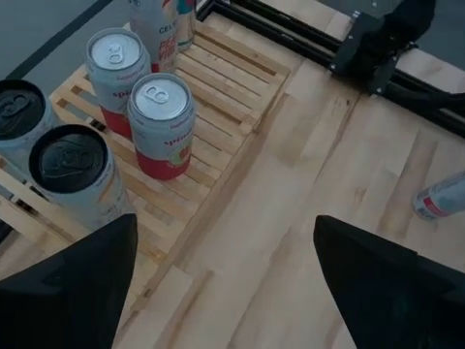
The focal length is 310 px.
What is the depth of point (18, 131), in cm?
22.8
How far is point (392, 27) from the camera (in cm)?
55.0
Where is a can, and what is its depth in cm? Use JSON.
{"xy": [118, 59], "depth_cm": 30.2}
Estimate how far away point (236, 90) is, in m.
0.444
